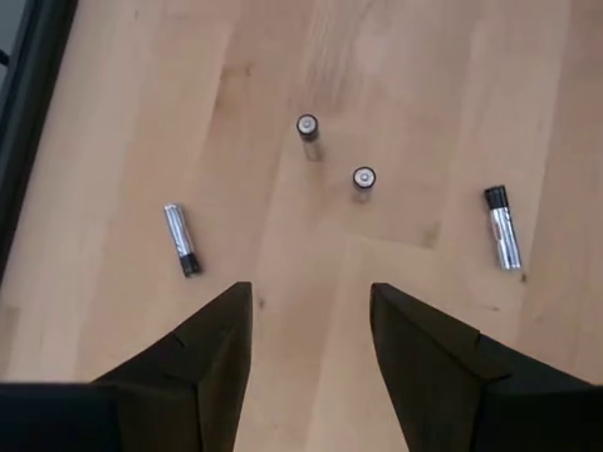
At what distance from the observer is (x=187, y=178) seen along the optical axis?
241mm

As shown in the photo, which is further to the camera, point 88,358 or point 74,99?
point 74,99

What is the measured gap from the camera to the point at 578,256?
21.1 cm

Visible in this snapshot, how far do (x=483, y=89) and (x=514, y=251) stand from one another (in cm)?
9.0

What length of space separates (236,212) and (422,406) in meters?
0.17

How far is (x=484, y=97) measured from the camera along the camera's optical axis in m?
0.23

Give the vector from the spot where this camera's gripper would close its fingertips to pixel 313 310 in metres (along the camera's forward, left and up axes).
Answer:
(0.113, -0.001, -0.026)

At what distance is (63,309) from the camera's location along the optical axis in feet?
0.78

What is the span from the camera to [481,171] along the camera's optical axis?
0.22 metres

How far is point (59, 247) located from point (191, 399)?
0.773ft

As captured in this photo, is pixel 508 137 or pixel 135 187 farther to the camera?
pixel 135 187

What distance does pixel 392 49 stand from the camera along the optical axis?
0.24 meters

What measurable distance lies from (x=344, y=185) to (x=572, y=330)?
136 mm

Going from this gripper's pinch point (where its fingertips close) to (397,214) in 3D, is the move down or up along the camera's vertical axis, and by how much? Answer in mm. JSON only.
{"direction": "up", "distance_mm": 27}

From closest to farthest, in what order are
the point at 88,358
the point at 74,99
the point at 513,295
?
the point at 513,295
the point at 88,358
the point at 74,99

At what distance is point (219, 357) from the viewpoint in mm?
65

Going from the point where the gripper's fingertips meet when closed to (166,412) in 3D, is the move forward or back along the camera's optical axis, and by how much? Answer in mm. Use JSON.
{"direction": "back", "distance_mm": 66}

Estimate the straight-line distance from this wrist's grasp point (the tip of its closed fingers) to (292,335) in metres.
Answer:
0.12

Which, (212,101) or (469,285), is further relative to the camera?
(212,101)

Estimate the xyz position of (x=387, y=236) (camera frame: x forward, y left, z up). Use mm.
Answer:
(223, -46, -6)

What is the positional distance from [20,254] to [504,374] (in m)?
0.28

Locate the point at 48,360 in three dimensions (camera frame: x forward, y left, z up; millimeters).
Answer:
(236, 153, -81)

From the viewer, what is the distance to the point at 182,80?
250 mm

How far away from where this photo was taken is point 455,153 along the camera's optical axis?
0.23 m

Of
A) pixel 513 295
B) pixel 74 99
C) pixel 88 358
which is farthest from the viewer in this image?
pixel 74 99

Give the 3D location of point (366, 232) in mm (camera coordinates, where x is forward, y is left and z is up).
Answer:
(225, -35, -4)

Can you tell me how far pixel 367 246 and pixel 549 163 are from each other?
104mm
